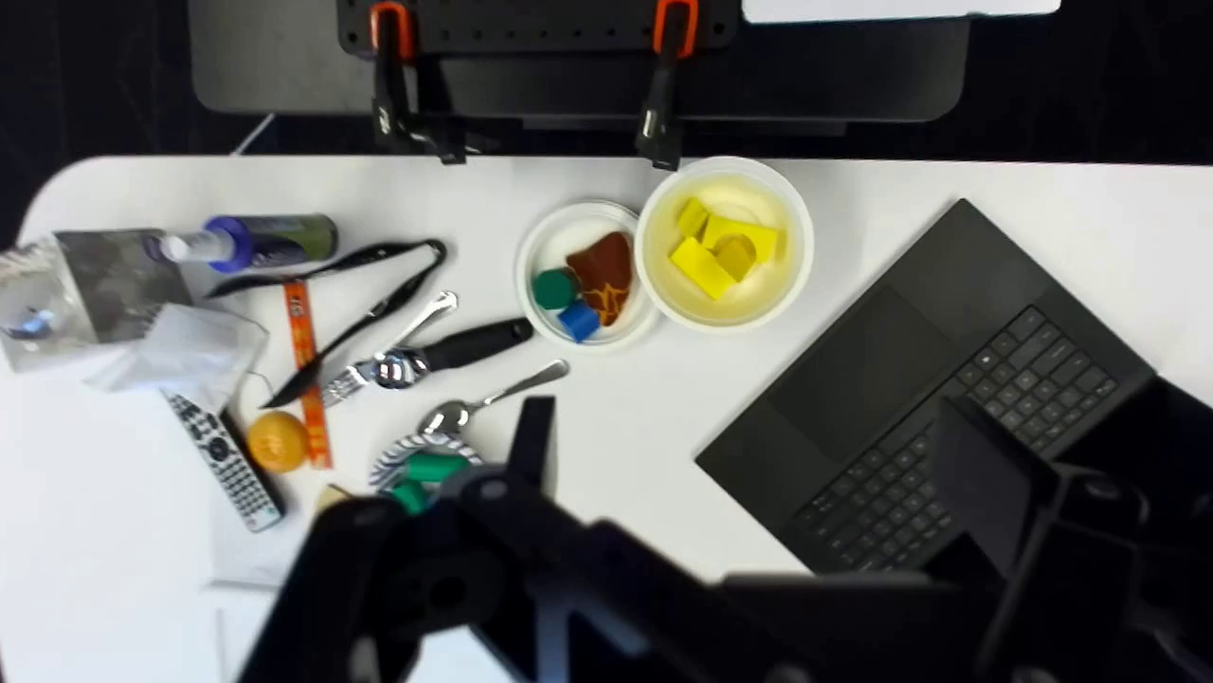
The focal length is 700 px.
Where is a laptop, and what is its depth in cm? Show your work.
Location: (844, 371)
Opposite edges: (790, 549), (1061, 284)
Apparent size = √((1061 - 790)² + (549 - 284)²) = 379 px
Actual size ≈ 34.4 cm
Depth = focal length × actual size / apparent size = 700 × 34.4 / 379 = 63.5 cm
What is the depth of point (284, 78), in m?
0.568
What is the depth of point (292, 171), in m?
0.735
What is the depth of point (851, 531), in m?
0.674
